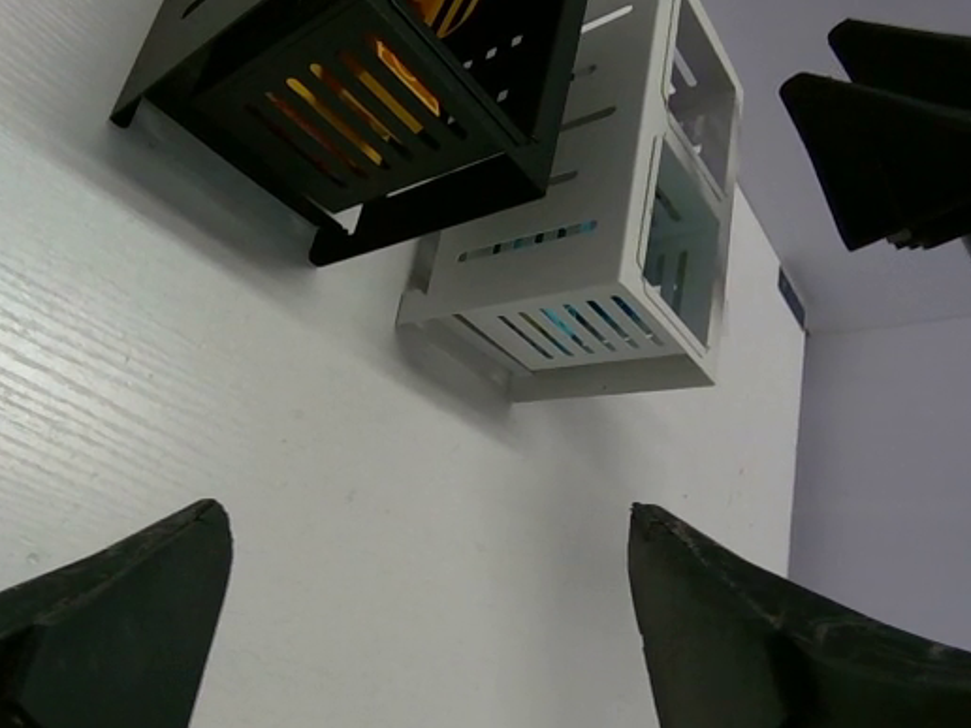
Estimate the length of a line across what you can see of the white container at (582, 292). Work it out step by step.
True size ~ 21.9 cm
Opposite edges: (522, 399), (728, 62)
Size in pixels = sqrt((728 - 522)**2 + (399 - 62)**2) = 395 px
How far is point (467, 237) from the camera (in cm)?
37.4
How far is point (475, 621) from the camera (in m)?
0.423
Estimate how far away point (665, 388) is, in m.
0.390
